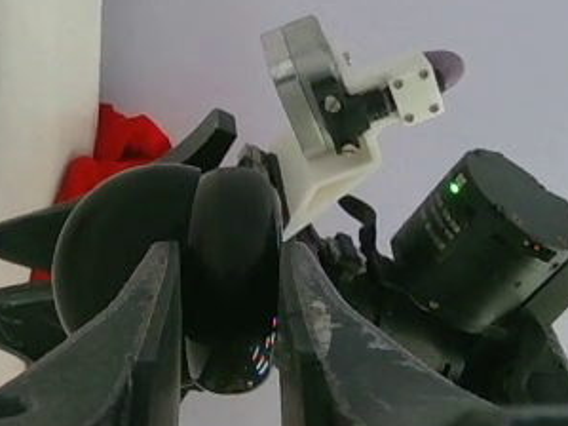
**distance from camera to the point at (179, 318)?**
134 mm

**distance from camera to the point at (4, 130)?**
442 mm

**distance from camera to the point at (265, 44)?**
270 mm

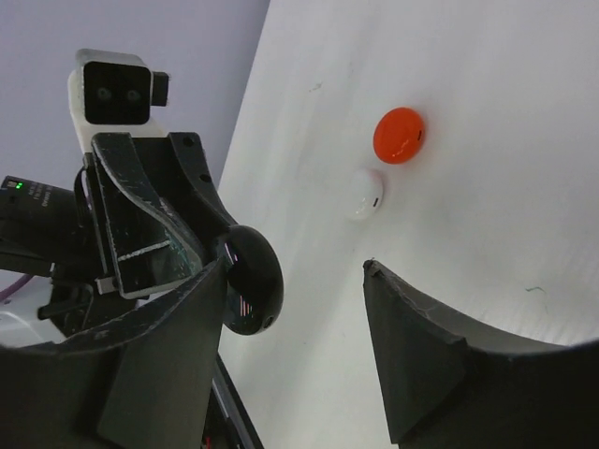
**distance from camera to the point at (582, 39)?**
215 mm

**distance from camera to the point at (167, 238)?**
188 mm

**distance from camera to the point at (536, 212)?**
221 mm

